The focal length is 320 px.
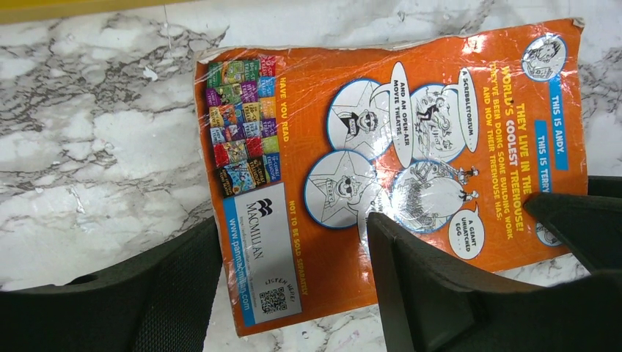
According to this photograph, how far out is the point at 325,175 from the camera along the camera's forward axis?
0.474 feet

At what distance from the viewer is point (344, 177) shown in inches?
5.81

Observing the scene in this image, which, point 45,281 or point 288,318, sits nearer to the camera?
point 288,318

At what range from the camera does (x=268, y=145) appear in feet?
0.44

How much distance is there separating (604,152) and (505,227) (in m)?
0.22

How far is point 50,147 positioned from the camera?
181 mm

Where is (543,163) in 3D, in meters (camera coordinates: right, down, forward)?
(0.125, -0.009, 0.171)

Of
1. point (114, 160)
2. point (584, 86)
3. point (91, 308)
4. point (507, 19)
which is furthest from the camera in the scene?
point (584, 86)

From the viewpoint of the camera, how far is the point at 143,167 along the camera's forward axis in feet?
0.64

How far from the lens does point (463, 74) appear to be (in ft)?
0.53

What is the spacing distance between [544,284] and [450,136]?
21.0cm

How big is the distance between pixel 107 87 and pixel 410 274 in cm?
19.9

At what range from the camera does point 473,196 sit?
6.66 inches

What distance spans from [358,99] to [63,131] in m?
0.17

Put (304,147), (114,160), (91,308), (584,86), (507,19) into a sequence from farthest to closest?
(584,86) > (507,19) > (114,160) > (304,147) > (91,308)

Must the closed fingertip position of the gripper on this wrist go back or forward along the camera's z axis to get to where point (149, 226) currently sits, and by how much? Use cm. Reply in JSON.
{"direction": "forward", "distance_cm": 4.5}

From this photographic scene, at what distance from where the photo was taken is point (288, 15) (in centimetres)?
21.9

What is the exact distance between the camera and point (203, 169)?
0.20 meters

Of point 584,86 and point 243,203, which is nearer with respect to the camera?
point 243,203

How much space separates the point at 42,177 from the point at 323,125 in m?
0.17

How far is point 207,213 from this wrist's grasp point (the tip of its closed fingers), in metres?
0.08

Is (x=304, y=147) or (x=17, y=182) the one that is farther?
(x=17, y=182)

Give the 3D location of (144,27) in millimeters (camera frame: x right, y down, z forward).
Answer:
(-105, -94, 195)

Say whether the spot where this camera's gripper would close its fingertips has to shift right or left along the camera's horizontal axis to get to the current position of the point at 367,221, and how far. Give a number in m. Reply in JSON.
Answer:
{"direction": "right", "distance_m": 0.033}

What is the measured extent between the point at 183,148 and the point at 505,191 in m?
0.19

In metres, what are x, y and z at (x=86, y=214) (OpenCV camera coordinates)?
(-0.134, 0.020, 0.185)

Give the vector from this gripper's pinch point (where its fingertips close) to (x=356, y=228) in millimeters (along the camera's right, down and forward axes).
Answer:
(27, 4, 2)
